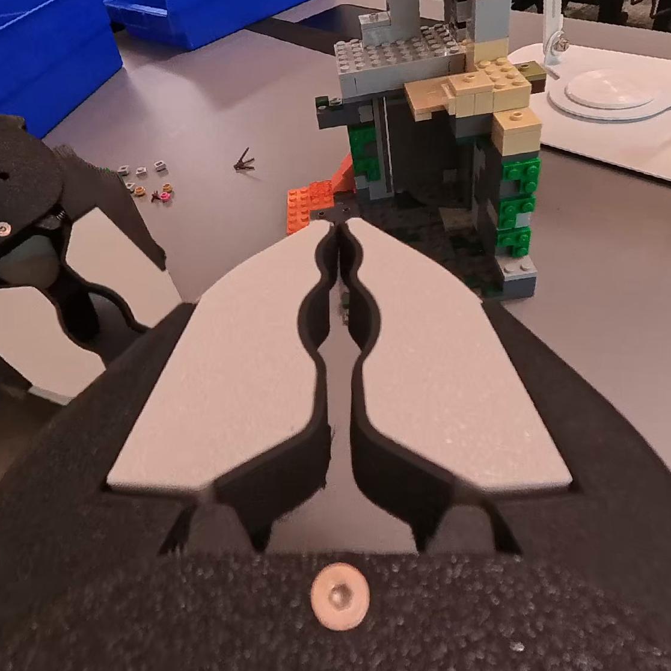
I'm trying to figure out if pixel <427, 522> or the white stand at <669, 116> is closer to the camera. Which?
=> pixel <427, 522>
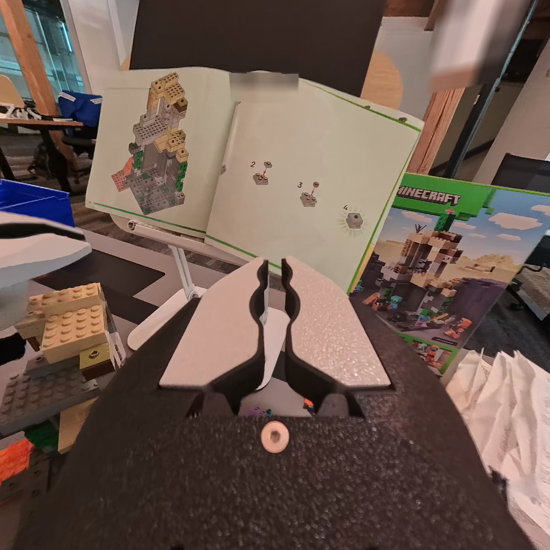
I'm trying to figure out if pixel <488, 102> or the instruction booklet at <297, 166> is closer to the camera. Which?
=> the instruction booklet at <297, 166>
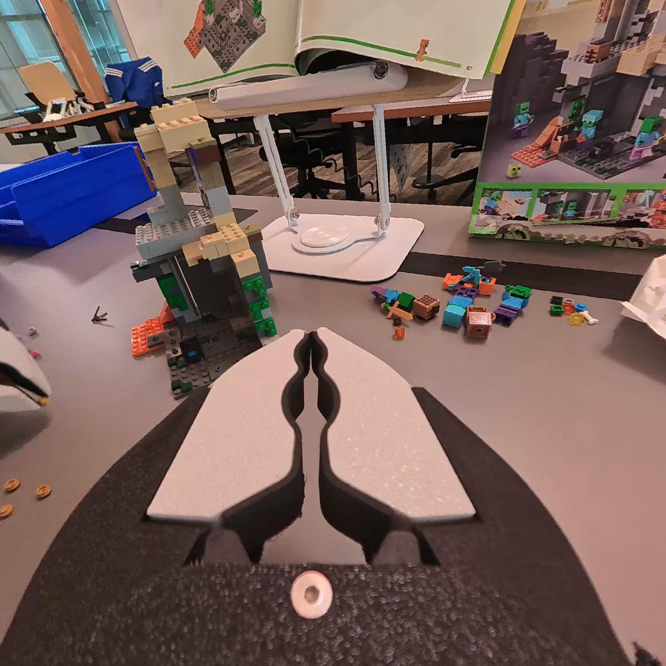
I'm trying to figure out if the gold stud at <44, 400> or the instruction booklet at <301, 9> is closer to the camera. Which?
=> the gold stud
